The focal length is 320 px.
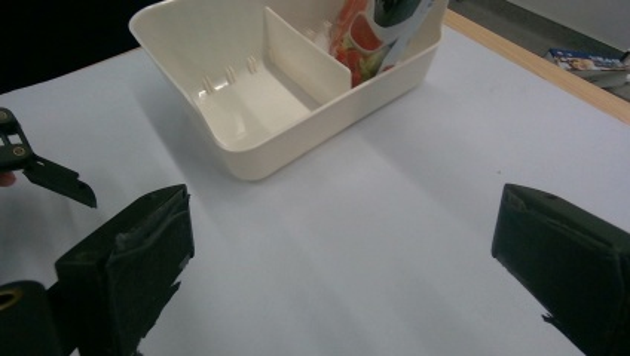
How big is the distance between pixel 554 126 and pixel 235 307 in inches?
11.98

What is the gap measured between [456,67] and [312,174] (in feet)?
0.656

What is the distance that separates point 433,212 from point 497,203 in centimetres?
5.0

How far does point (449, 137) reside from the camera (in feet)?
0.918

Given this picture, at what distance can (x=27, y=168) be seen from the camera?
0.590 ft

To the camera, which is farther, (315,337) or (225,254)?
(225,254)

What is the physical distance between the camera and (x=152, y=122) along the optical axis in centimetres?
30.1

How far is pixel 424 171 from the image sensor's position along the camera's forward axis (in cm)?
26.0

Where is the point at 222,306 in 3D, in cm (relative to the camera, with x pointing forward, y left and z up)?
(20.9, 5.9, -8.3)

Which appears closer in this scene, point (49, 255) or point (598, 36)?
point (49, 255)

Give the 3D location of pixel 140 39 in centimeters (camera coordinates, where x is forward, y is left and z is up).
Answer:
(24.0, 13.0, 10.5)

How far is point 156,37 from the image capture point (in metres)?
0.259

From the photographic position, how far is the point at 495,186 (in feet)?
0.825

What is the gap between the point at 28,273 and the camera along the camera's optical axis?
8.84 inches

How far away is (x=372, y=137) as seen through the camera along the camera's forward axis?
282 millimetres

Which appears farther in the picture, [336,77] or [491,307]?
[336,77]

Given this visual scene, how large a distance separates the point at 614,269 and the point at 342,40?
252 millimetres
